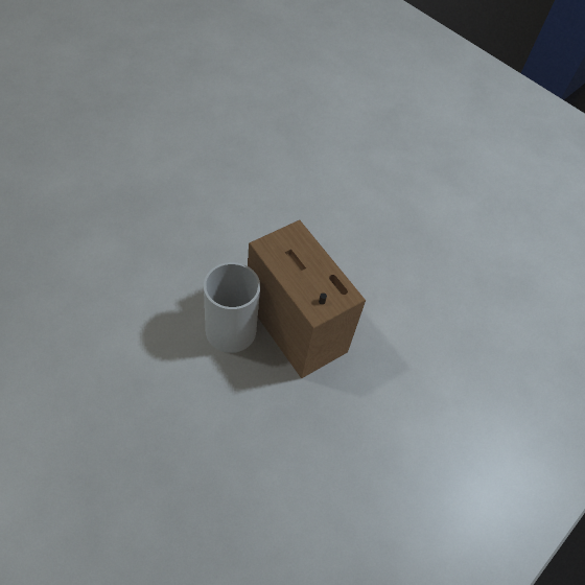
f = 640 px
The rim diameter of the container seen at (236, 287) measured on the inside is 37 mm.
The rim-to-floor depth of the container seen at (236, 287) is 62 mm.
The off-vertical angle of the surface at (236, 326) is 0°.
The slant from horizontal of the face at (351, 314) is 90°.
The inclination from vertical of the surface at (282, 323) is 0°.
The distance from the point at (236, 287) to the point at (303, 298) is 73 mm.
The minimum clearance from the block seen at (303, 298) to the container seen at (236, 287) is 5 mm.
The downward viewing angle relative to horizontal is 56°.
